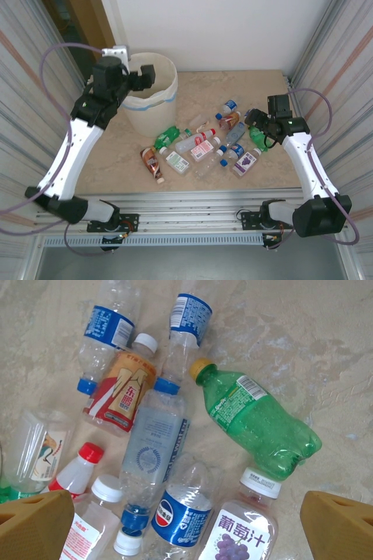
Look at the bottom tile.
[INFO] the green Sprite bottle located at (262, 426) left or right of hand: right
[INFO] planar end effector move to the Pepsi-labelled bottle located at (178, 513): left: 0.9 cm, down: 11.8 cm
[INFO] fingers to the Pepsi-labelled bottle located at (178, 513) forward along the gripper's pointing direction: 9.4 cm
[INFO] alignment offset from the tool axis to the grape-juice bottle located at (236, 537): right: 5.0 cm, down: 13.7 cm
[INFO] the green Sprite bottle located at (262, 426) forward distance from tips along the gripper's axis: 12.1 cm
